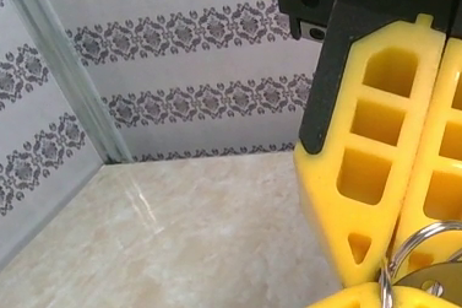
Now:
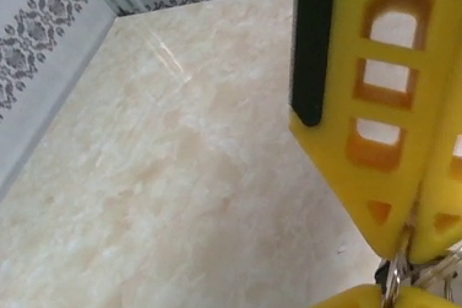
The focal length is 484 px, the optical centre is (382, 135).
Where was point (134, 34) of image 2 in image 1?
[116, 183]
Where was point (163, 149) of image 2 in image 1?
[120, 298]
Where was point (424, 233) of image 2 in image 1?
moved
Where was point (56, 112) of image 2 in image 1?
[18, 251]
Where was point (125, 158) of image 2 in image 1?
[78, 305]
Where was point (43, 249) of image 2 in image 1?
out of view
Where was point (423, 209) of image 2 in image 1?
moved
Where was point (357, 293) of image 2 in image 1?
on the gripper
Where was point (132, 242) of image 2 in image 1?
out of view
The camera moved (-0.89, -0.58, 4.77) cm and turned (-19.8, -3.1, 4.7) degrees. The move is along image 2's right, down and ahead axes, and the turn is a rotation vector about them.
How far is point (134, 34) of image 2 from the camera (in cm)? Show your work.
Same point in image 1: (116, 183)
Lens distortion: small
Without the rotation = (116, 183) rotated by (19.8, 3.1, -4.7) degrees = (143, 35)
Parallax in x = 143 - 134 = 9 px, too small to triangulate
Depth by eye ~ 78.8 cm
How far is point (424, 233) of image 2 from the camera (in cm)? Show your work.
Same point in image 1: it moved, so can't triangulate
Depth by eye ~ 9.4 cm
